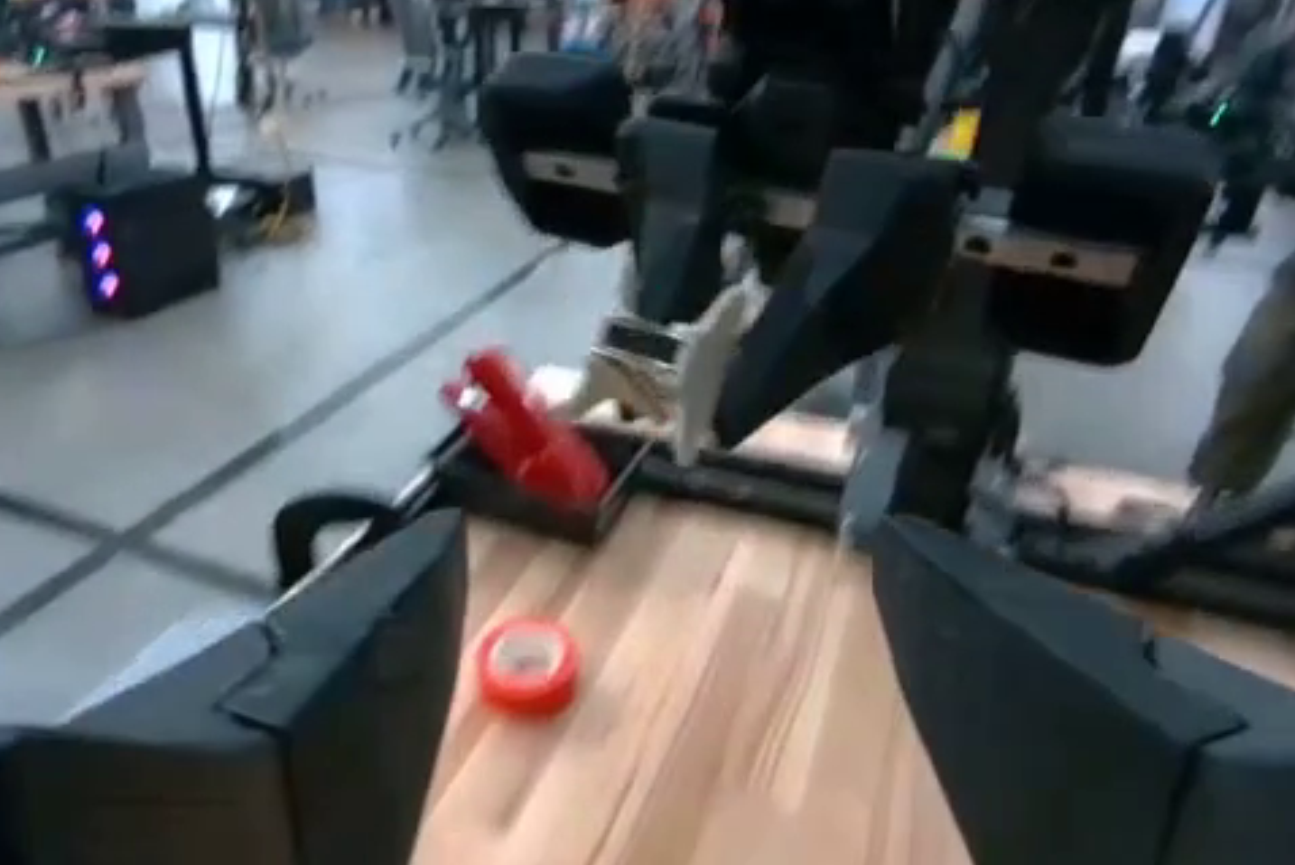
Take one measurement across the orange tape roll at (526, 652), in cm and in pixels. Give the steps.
Actual span ≈ 6.1 cm
Edges: (526, 619), (526, 717)
Span in pixels = 717 − 619 = 98 px
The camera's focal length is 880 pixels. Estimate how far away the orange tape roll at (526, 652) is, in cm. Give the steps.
Depth = focal length × actual span / span in pixels = 880 × 6.1 / 98 = 54.8 cm
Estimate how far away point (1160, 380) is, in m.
2.863
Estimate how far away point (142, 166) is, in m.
3.506
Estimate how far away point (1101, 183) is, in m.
0.198
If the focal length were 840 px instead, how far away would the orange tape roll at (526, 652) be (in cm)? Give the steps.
Depth = focal length × actual span / span in pixels = 840 × 6.1 / 98 = 52.3 cm
